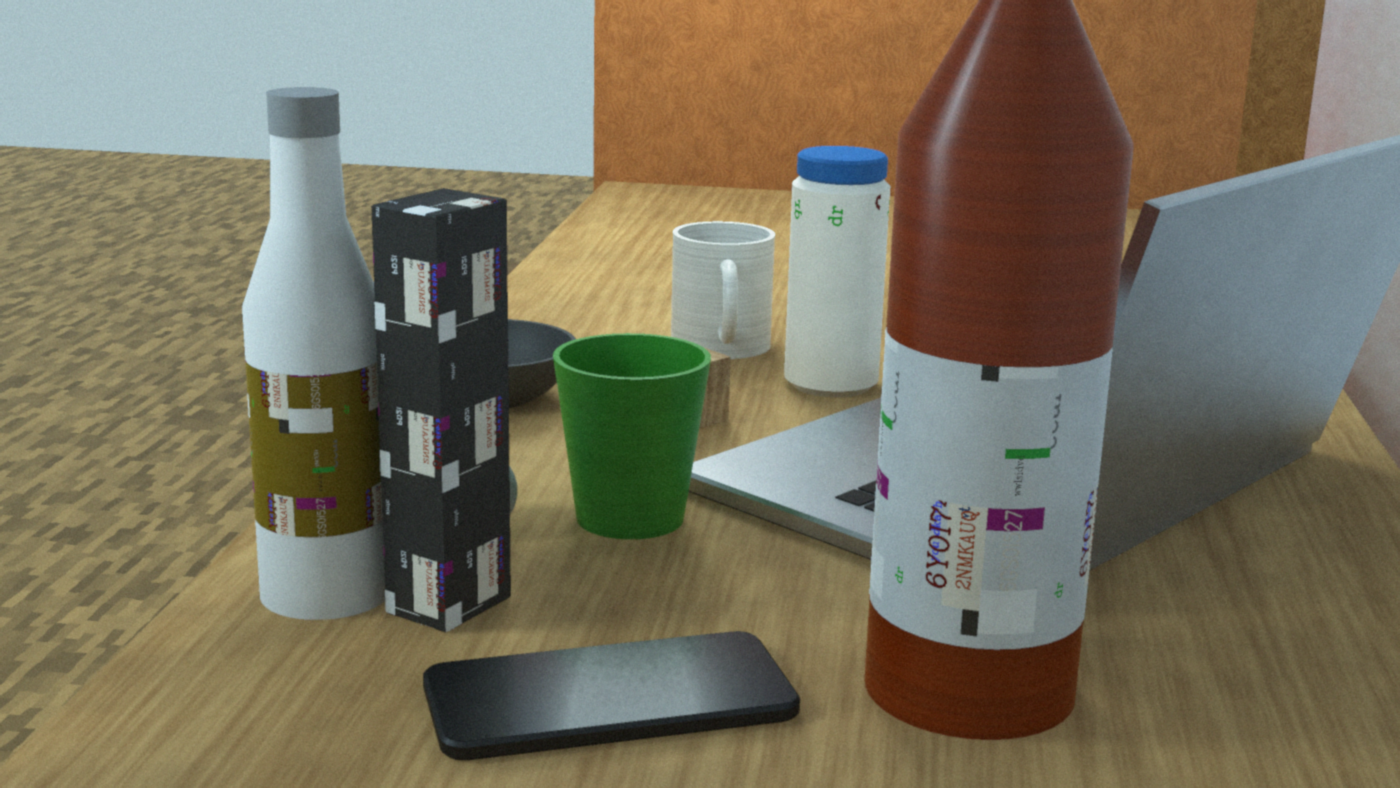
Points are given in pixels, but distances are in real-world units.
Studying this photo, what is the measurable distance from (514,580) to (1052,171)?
33.9 cm

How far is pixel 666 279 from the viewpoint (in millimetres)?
1358

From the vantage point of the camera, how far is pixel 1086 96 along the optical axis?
0.611 metres

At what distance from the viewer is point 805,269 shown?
1059mm

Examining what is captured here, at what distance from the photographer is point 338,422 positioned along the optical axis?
2.412 ft

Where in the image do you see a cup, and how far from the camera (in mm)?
(631, 429), 829 mm

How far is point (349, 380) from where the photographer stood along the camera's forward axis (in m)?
0.733

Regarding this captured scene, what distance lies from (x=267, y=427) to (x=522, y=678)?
6.27 inches

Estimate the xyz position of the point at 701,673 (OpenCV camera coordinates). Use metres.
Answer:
(0.001, 0.116, 0.704)

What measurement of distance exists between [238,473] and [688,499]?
2155 millimetres

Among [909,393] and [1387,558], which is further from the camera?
[1387,558]

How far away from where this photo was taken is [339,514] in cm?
74.8

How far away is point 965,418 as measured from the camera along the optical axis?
635mm

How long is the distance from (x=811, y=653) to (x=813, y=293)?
364mm

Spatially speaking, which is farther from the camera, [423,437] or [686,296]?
[686,296]

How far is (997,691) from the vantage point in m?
0.667

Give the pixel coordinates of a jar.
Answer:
(836, 270)

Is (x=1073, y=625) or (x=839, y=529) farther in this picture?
(x=839, y=529)

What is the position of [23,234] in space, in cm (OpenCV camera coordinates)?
(-181.2, -42.7, 454.5)
